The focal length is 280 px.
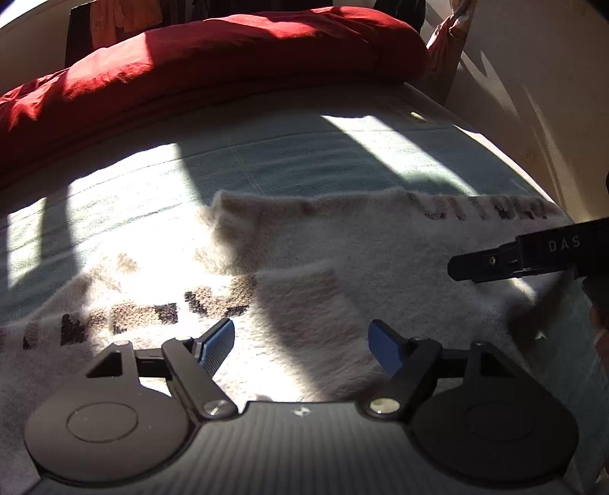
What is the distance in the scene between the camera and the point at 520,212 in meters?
0.339

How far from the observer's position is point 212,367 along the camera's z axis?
10.9 cm

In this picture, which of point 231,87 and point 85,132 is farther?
point 231,87

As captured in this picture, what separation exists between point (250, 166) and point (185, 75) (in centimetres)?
27.1

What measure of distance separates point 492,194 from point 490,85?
1.392 metres

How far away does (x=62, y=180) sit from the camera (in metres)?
0.318

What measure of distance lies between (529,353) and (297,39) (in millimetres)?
650

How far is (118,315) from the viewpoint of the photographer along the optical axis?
178 millimetres

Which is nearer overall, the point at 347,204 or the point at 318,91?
the point at 347,204

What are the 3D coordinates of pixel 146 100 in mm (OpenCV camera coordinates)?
(-280, -283, 397)

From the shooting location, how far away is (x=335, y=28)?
0.508m

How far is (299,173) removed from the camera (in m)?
0.336

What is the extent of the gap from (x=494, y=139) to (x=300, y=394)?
174.0cm

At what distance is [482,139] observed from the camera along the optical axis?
53.2 centimetres

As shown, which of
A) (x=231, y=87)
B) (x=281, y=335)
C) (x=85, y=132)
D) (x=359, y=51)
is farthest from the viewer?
(x=359, y=51)

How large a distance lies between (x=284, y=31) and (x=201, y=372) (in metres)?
0.654

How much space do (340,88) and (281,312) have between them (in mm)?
570

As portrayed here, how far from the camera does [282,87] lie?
1.685ft

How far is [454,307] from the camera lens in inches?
8.42

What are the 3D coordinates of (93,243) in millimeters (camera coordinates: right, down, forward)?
(-229, -15, 252)

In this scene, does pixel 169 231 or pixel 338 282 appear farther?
pixel 169 231

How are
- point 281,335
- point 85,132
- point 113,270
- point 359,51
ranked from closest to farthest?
point 281,335 < point 113,270 < point 85,132 < point 359,51

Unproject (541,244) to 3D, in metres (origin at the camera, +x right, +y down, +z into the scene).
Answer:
(0.126, -0.007, 0.110)
